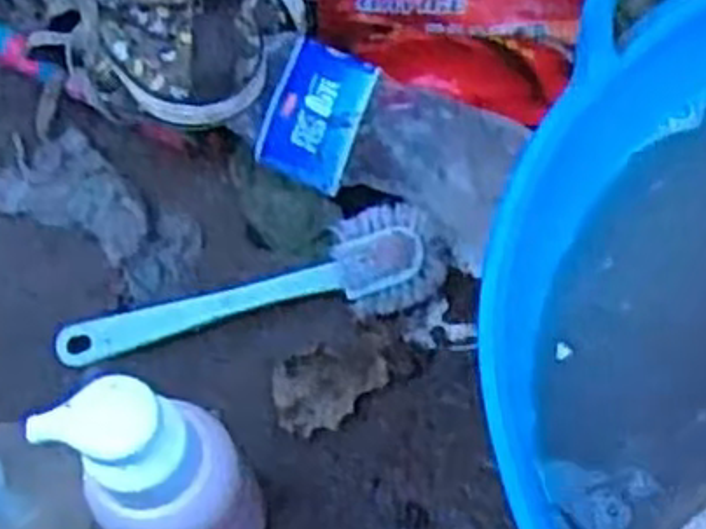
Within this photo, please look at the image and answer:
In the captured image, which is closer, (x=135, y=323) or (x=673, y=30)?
(x=673, y=30)

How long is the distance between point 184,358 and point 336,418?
0.091 meters

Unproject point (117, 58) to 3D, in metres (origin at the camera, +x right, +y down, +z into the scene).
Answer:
(-0.118, -0.104, 0.608)

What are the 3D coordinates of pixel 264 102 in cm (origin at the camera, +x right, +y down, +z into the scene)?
(-4.7, -8.8, 64.2)

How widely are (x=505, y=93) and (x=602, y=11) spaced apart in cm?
20.2

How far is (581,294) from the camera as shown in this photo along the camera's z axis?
0.498 meters

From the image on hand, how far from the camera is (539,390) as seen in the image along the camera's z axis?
1.561 ft

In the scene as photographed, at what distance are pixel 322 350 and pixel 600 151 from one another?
7.46 inches

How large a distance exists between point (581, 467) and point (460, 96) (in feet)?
0.923

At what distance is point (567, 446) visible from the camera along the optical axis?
1.526ft

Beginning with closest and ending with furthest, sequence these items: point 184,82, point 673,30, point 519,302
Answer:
point 519,302
point 673,30
point 184,82

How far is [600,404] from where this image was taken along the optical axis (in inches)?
18.65

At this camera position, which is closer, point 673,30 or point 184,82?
point 673,30

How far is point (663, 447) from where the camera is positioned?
1.509ft

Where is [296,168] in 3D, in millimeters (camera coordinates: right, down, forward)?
(-31, -52, 642)

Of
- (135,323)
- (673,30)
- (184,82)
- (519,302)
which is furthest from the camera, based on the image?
(135,323)

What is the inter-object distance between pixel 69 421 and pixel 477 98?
12.56 inches

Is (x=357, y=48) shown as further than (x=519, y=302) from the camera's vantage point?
Yes

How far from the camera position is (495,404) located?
41.4 centimetres

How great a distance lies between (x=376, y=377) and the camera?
62.1 cm

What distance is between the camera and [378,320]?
63.1 cm

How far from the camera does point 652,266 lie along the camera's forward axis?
0.503 m

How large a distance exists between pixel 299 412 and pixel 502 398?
211mm
